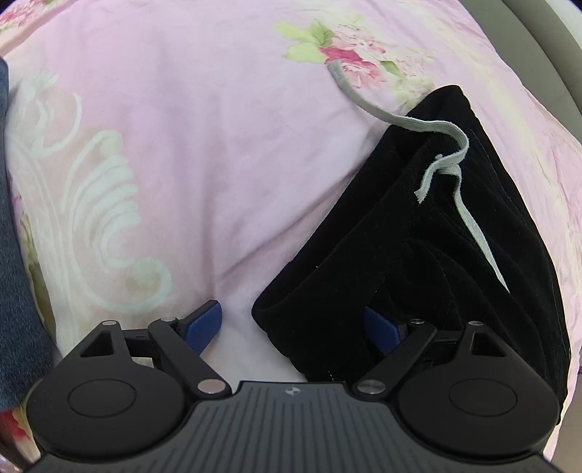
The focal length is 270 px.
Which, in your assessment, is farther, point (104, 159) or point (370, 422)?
point (104, 159)

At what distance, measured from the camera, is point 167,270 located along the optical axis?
0.459 ft

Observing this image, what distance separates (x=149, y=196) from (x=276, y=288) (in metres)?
0.094

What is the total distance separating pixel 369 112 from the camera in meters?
0.221

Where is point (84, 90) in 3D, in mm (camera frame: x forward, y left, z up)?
(127, 147, 108)

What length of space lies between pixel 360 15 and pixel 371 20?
0.87 inches

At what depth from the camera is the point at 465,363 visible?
61mm

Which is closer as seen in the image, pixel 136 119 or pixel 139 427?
pixel 139 427

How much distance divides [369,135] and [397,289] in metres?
0.133

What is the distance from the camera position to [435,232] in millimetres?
211

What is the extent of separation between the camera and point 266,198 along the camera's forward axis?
0.560 ft

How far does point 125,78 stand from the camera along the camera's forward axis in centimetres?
14.2

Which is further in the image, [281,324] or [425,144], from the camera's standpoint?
[425,144]

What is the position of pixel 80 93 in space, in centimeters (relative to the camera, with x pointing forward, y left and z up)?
(12.5, 14.9, 10.5)

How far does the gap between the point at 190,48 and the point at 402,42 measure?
1.094 feet

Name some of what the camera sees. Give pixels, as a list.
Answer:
- blue fabric [15, 261]

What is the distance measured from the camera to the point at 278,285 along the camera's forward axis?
0.159 meters

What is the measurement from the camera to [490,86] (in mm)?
458
